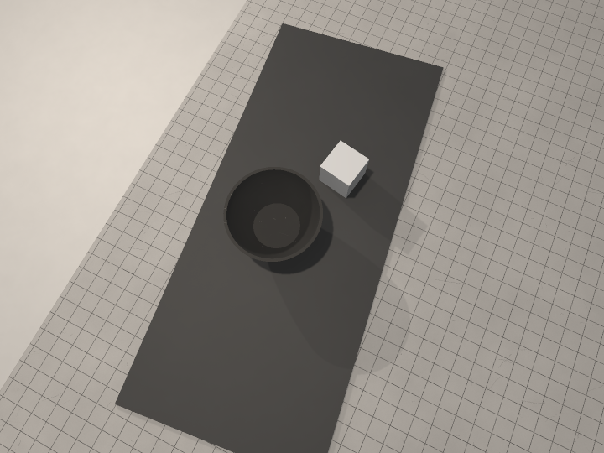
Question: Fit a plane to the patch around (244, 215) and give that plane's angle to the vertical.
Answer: about 31 deg

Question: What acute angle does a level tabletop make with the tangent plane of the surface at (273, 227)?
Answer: about 0 deg

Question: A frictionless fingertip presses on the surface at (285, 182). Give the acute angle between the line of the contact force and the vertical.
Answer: about 67 deg

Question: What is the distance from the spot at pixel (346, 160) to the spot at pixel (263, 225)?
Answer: about 4.4 inches

